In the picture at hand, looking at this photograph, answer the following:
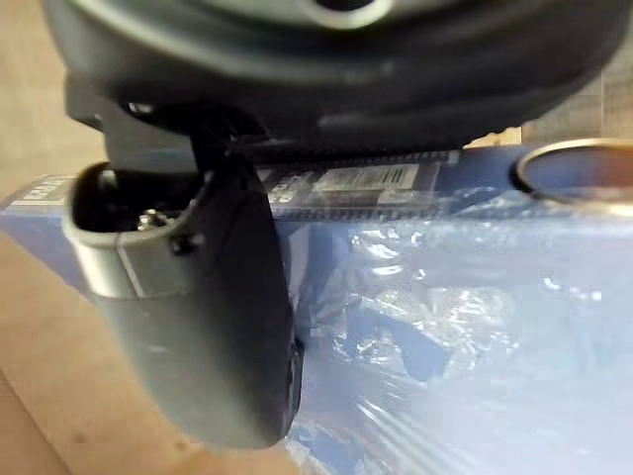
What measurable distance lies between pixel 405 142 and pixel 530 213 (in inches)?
1.16

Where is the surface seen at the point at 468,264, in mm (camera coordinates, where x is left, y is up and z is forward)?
(-33, -5, 67)

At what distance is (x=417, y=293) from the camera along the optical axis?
7.7 centimetres

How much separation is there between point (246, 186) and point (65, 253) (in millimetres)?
115

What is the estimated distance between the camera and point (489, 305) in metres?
0.072

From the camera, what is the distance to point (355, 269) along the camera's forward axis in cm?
7.8

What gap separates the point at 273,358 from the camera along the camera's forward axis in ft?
0.244

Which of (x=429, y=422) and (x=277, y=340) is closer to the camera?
(x=277, y=340)

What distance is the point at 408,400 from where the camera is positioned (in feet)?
0.344

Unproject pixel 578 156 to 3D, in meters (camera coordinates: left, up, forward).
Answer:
(-0.057, 0.019, 0.066)

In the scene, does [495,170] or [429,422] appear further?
[429,422]

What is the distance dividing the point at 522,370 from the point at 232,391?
0.251 feet

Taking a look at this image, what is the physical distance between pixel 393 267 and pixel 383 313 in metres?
0.018

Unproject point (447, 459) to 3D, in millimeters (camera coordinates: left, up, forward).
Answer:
(-53, -92, 126)

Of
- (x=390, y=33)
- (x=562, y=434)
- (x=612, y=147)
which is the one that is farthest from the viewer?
(x=562, y=434)

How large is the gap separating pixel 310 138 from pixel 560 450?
131mm

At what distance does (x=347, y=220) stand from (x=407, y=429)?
9.6 centimetres

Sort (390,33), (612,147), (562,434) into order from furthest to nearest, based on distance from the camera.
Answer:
(562,434), (612,147), (390,33)

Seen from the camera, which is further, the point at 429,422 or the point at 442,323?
the point at 429,422

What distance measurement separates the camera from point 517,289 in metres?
0.067

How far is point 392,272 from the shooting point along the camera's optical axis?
75 mm

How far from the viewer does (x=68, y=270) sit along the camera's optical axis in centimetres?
13.3

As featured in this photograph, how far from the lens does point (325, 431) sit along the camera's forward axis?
14.1cm
